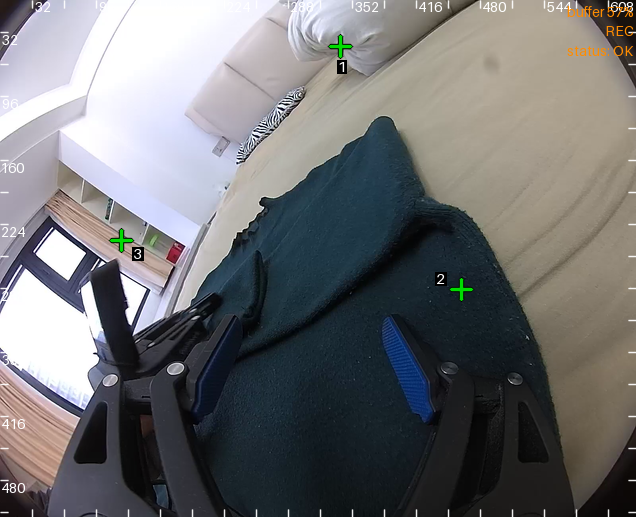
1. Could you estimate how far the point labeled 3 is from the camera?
Close to 1.73 m.
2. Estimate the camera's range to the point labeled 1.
I'd say 0.33 m.
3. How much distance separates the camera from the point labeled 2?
0.10 m, roughly.
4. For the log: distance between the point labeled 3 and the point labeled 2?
Roughly 2.42 m in a straight line.
